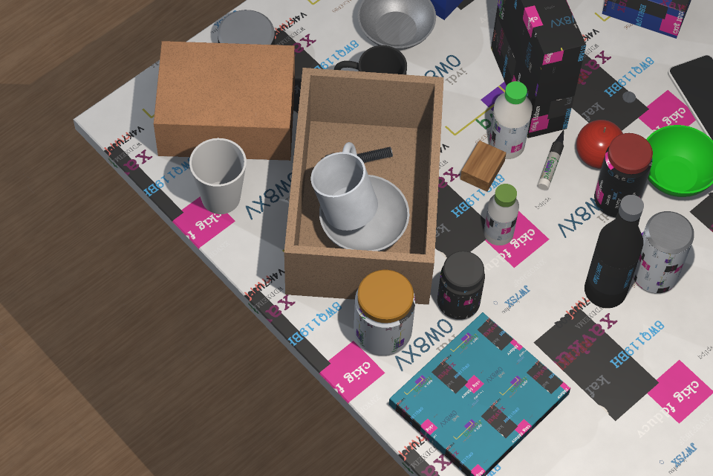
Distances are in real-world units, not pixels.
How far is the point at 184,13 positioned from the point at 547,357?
5.205 feet

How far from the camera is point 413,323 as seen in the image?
7.841 feet

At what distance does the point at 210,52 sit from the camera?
8.211 ft

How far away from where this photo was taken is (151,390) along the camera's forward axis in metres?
3.245

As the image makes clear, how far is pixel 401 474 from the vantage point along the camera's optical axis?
10.414 ft

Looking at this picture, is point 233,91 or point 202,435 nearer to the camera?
point 233,91

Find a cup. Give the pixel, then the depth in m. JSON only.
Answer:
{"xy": [218, 174], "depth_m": 2.478}

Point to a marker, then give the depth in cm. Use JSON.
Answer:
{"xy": [551, 163], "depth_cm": 250.4}

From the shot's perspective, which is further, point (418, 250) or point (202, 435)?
point (202, 435)

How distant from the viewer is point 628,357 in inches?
93.39

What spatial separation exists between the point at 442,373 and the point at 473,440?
104 millimetres

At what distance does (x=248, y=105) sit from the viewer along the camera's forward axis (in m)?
2.458

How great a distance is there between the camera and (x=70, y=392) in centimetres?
324.0

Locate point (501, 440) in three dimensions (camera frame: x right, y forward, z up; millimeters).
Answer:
(191, 2283, -267)

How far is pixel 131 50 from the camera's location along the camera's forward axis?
3627 millimetres

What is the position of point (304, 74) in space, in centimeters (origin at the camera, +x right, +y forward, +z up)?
(-7.3, 244.7, 23.1)

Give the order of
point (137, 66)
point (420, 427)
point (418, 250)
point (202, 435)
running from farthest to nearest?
1. point (137, 66)
2. point (202, 435)
3. point (418, 250)
4. point (420, 427)

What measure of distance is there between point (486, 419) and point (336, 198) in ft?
1.180

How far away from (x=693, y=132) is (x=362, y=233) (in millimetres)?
504
